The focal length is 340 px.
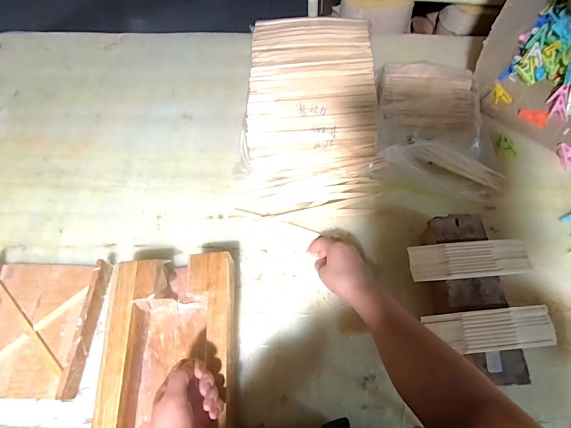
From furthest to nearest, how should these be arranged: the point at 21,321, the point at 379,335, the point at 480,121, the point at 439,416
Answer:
the point at 480,121, the point at 21,321, the point at 379,335, the point at 439,416

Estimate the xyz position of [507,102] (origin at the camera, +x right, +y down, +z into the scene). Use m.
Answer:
(0.474, -0.237, 0.725)

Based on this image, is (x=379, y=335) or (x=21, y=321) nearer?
(x=379, y=335)

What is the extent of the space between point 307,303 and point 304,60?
47.6 cm

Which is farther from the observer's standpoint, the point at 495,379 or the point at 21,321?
the point at 21,321

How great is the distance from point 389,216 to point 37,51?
0.91 meters

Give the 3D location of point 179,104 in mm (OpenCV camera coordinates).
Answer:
(-229, -238, 770)

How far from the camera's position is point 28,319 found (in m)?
0.55

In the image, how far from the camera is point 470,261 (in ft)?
1.60

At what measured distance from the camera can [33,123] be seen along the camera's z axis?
2.497 ft

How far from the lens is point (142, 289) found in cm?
50.8

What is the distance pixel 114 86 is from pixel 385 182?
0.64 meters

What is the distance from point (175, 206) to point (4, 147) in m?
0.40

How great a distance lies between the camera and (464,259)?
48.8 centimetres

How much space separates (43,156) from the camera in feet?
2.33

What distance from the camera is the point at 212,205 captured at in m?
0.64

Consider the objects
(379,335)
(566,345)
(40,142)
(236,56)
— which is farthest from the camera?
(236,56)

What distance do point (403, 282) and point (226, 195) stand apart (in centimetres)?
34.7

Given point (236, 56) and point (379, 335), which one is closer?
point (379, 335)

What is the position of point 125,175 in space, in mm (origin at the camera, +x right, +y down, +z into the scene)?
(-307, -74, 681)

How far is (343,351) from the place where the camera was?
50.0 centimetres

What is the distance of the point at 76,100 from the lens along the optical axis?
788 mm

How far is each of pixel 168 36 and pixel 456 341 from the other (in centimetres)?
90.6
